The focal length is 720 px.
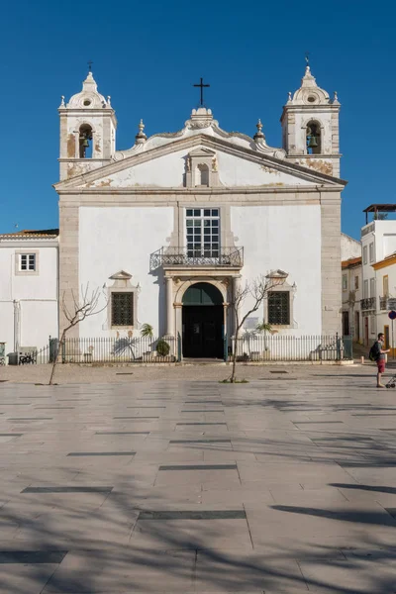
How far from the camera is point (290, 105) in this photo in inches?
1347

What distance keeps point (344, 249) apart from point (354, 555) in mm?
53525

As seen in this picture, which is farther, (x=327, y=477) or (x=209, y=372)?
(x=209, y=372)

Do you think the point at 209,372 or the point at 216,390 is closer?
the point at 216,390

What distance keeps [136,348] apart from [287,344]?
22.7 ft

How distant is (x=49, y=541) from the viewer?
16.9ft

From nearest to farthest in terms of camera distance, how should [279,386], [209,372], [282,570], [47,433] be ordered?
[282,570]
[47,433]
[279,386]
[209,372]

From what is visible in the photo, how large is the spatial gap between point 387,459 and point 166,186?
26293 mm

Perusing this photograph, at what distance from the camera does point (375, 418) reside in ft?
40.5

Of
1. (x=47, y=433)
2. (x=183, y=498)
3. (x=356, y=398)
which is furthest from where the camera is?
(x=356, y=398)

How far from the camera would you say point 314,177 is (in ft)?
109

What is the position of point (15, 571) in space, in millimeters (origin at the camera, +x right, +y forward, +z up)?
(-1146, 4496, -1723)

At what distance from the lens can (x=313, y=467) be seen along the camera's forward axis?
7.79 m

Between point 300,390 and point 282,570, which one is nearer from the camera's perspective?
point 282,570

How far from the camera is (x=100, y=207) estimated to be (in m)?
33.3

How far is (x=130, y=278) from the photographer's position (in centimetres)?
3309

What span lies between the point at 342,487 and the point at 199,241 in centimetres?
2694

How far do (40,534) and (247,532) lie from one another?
1543mm

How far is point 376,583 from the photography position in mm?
4188

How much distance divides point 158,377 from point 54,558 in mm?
20472

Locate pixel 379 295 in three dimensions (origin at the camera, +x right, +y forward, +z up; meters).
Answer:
(11.24, 44.34, 0.09)

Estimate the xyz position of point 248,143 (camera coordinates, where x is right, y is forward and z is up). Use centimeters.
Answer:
(241, 3384, 727)

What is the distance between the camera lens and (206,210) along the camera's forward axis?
3331 cm
